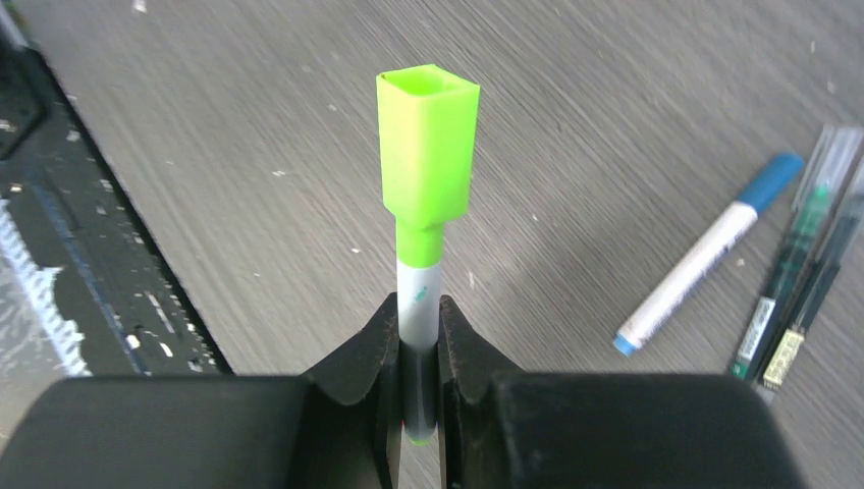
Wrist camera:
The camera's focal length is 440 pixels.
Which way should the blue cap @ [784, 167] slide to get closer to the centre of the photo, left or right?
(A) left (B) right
(A)
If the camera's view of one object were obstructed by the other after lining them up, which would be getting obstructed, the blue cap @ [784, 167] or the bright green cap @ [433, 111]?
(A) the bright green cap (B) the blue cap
(B)
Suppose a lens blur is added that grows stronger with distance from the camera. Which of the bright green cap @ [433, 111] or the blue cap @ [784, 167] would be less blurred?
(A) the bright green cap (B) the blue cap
(A)
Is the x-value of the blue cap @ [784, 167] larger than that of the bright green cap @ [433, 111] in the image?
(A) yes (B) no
(A)
